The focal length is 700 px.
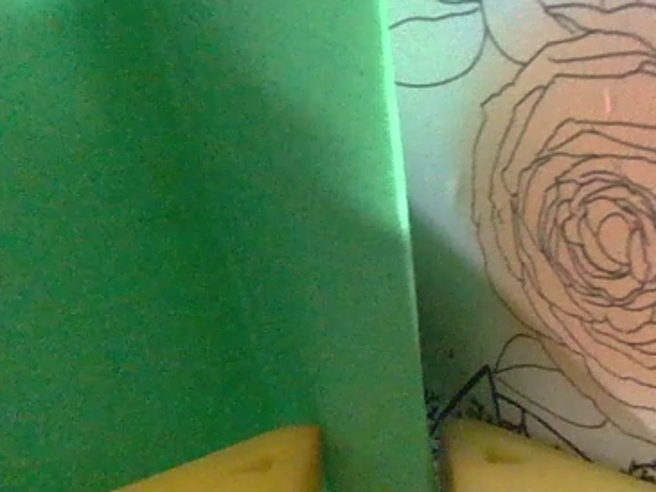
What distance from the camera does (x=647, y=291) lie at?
6.5 centimetres

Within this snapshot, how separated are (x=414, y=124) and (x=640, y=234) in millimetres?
31

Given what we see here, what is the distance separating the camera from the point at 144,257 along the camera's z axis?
0.321 feet

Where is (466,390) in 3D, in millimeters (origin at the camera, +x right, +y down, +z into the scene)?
(18, 19, 93)

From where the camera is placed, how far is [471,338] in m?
0.09

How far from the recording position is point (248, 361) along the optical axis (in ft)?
0.34

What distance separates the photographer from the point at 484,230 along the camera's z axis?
0.266 feet

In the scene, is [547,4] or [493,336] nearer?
[547,4]

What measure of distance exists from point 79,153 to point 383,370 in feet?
0.17

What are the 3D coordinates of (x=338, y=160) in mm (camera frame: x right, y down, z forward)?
(1, -9, 71)

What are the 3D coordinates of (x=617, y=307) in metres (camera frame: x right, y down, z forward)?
(0.029, 0.006, 0.069)

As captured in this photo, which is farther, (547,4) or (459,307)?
(459,307)

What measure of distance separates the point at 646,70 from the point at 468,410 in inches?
2.08

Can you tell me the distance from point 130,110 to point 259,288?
0.03 meters

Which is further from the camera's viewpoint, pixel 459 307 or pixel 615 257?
pixel 459 307

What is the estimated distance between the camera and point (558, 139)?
68 millimetres

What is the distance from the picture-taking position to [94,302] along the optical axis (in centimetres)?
9.2

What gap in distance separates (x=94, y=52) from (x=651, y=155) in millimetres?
77

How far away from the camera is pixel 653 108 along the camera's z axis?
58 millimetres

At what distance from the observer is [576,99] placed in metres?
0.07
